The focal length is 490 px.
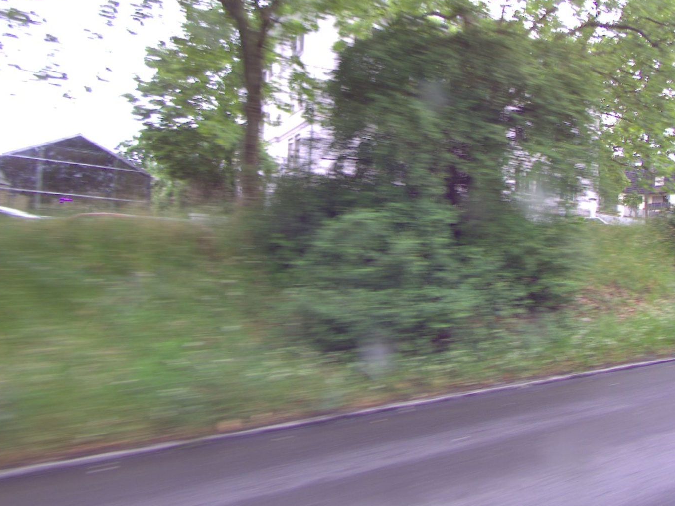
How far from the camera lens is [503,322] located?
7030mm

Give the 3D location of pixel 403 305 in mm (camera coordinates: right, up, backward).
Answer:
(857, -646, -6272)

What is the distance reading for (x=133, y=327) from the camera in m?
6.32

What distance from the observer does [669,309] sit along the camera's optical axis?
9.36 m

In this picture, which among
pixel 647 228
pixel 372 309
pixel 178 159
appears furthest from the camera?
pixel 178 159

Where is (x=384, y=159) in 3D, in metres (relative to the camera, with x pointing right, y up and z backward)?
(0.73, 1.40, -7.55)

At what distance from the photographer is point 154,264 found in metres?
7.78

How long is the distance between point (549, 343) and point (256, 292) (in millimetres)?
4498

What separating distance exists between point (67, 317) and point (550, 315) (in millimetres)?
6860

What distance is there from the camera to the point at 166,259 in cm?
785

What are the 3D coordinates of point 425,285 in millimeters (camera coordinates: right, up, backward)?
(1349, -477, -7373)

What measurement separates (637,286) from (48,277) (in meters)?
12.3

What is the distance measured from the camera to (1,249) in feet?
22.9

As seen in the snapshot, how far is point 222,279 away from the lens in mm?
7825

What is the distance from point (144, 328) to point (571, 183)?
22.3 feet

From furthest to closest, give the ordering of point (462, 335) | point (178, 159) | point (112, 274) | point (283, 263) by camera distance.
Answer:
point (178, 159) → point (283, 263) → point (112, 274) → point (462, 335)

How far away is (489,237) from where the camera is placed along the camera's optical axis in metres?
7.47

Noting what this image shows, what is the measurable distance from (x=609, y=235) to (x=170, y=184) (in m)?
27.0

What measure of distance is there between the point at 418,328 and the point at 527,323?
83.0 inches

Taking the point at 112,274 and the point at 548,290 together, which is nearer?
the point at 112,274

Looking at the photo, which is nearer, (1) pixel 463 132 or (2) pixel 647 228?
(1) pixel 463 132

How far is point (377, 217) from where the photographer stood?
682 cm

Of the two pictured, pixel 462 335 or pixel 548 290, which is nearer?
pixel 462 335
